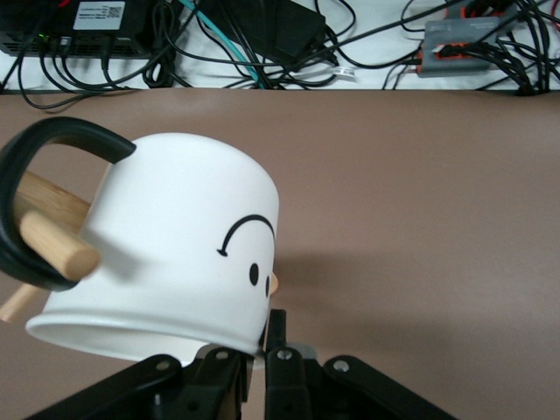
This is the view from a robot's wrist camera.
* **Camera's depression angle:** 73°
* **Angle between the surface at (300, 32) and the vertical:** 89°
